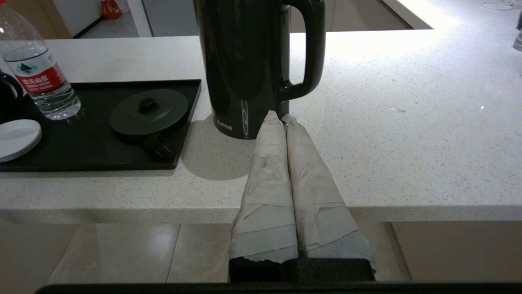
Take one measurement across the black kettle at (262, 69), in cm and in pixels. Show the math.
Physical size ≈ 16.2 cm
Opposite edges: (205, 69), (322, 69)
Size in the image = 322 − 205 = 117 px
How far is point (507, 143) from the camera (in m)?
0.405
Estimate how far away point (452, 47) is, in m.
0.635
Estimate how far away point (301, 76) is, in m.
0.573
